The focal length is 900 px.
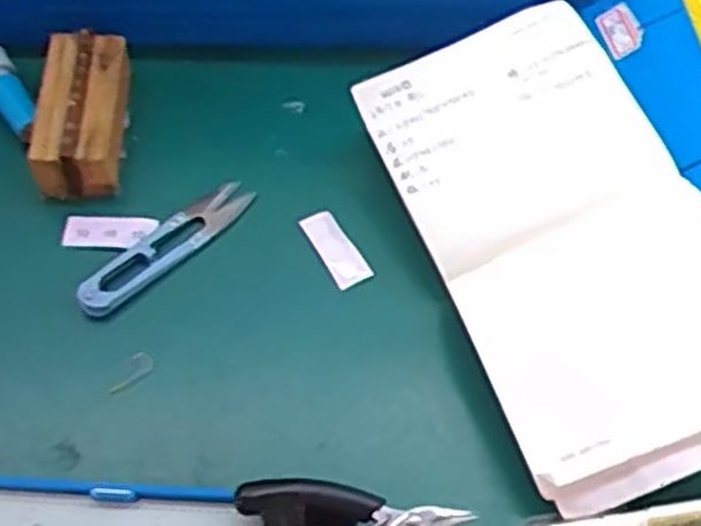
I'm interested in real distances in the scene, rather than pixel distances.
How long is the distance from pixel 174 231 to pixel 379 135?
4.56 inches

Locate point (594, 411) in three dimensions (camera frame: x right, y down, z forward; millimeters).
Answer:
(106, 64, 387)

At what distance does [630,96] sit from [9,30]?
36.4 centimetres

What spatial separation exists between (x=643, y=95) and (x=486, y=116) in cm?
8.1

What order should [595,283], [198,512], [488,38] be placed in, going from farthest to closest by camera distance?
1. [488,38]
2. [595,283]
3. [198,512]

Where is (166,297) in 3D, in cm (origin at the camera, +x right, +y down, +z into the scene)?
(-9.1, 1.7, 44.3)

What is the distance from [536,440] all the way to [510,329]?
0.054 meters

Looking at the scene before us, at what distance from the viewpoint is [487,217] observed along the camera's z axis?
17.41 inches

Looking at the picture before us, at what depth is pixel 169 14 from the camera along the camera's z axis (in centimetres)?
55.6

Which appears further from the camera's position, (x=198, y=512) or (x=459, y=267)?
(x=459, y=267)

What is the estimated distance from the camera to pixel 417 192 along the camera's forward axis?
1.467 ft

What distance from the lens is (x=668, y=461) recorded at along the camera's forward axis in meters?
0.376

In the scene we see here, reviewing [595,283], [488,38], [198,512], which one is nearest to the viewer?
[198,512]

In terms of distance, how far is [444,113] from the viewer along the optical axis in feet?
1.517

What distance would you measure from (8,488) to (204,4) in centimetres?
31.5

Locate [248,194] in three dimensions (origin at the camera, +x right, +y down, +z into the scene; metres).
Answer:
(-0.054, -0.036, 0.475)

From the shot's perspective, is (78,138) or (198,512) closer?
(198,512)

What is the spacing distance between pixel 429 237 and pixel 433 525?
0.476 feet

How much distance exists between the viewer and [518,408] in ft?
1.305

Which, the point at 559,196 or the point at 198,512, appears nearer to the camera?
the point at 198,512

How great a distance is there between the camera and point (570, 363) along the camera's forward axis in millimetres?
404

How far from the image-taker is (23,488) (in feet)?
1.247

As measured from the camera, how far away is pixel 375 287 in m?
0.453
